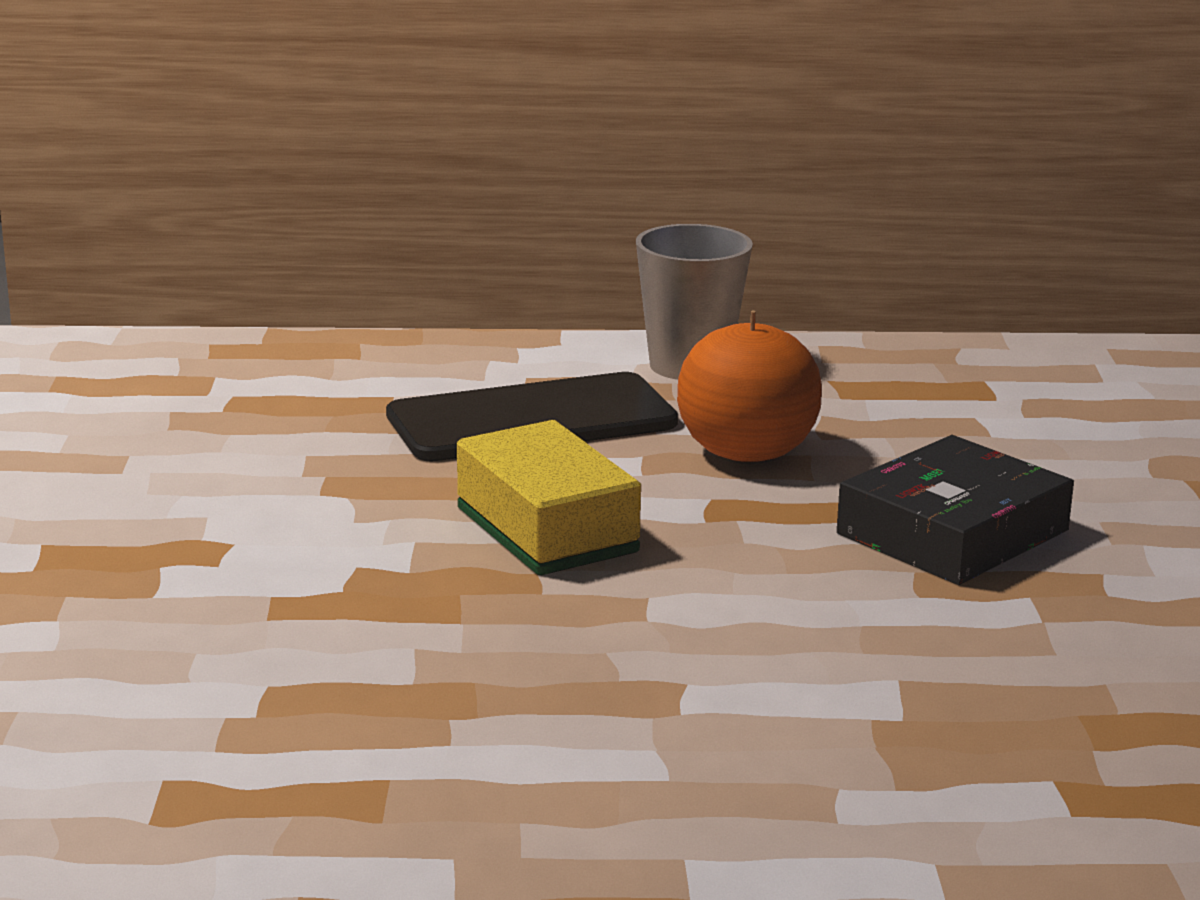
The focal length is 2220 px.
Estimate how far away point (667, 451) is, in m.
1.177
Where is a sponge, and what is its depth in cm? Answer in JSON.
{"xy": [548, 496], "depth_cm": 103.4}
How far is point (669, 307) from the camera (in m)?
1.248
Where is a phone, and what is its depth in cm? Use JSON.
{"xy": [532, 403], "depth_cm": 121.3}
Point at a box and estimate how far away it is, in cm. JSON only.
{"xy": [954, 508], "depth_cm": 105.1}
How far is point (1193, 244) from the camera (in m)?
1.651
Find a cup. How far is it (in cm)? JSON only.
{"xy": [689, 287], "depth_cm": 123.8}
